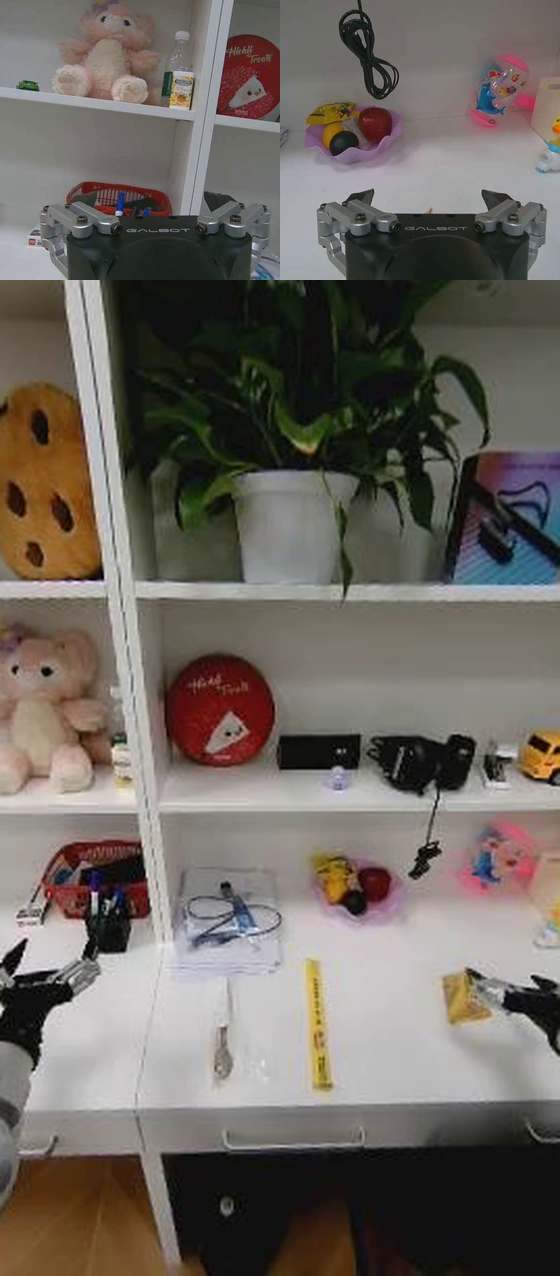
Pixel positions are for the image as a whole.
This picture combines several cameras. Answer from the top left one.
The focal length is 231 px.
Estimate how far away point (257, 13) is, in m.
0.633
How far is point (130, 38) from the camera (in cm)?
55.6
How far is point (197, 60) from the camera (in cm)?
47.2
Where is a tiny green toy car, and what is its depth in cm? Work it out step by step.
Location: (27, 86)
Endpoints: (17, 84), (38, 86)
Size in pixels = √((38 - 17)² + (86 - 84)²) = 21 px
Real size ≈ 4.4 cm
Depth = focal length × real size / size in pixels = 231 × 4.4 / 21 = 48.4 cm
